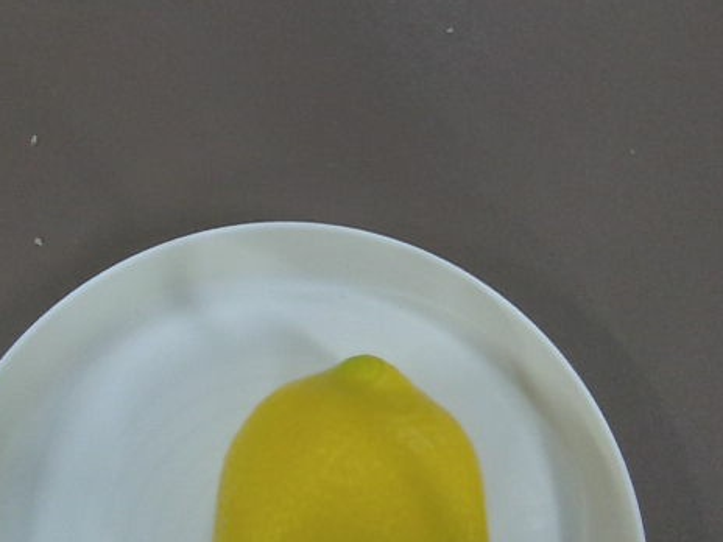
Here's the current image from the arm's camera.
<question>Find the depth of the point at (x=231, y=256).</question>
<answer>Approx. 188mm.</answer>
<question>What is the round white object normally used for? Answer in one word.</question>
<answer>Serving</answer>
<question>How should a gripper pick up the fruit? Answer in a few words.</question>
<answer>Grip gently around its sides.</answer>
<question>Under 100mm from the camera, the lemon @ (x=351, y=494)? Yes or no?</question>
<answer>No.</answer>
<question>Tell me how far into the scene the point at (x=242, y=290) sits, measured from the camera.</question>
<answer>Approx. 193mm.</answer>
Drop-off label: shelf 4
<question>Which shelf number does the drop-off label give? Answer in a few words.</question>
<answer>Shelf 4</answer>
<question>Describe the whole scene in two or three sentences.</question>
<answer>A yellow lemon with a greenish tip sits on a round white plate. The plate rests on a plain grey-brown surface with a few tiny pale specks on it. Both the lemon and the plate are cut off by the bottom edge of the photo.</answer>
